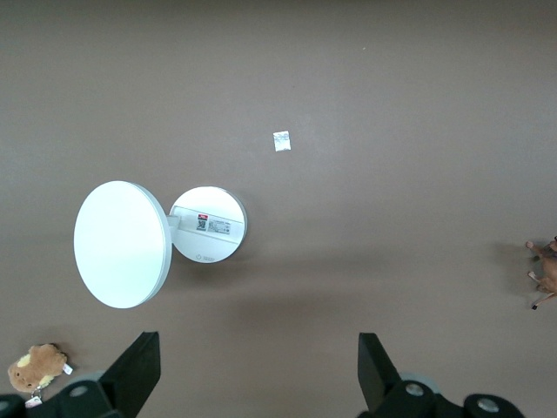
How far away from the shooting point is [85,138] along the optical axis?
545 millimetres

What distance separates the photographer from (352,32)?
1.732 ft

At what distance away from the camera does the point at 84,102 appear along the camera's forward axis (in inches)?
21.28

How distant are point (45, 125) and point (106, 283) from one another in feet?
1.232

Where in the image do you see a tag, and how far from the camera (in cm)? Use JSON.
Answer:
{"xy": [68, 368], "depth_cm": 56.2}

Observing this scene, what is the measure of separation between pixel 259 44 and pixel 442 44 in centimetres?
28.9

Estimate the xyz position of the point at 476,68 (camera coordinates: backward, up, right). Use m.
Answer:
(-0.530, 0.229, 0.309)

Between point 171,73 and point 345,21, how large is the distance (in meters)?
0.288

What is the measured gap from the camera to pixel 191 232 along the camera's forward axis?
1.715ft

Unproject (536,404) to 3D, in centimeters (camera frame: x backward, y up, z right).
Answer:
(-56.6, -32.3, 43.0)

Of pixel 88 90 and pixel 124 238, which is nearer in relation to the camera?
pixel 124 238

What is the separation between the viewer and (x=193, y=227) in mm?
525

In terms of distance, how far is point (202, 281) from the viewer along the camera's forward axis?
0.559 m

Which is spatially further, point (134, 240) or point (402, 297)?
point (402, 297)

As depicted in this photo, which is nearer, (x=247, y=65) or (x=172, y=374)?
(x=247, y=65)

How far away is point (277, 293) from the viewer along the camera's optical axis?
55.8 centimetres

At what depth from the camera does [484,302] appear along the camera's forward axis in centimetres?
55.6

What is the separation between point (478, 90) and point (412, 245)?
26.7 cm
